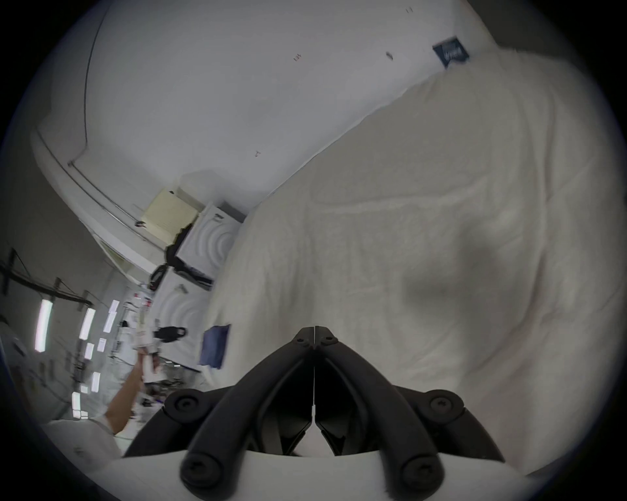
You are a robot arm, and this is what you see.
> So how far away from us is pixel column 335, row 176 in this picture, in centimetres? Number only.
60.8
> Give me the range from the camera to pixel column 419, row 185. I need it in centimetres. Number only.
31.3
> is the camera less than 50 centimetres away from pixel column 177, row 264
No.
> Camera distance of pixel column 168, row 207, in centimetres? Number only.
127.1
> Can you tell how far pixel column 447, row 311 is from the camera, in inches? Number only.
7.4
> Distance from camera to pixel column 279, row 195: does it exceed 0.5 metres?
Yes.
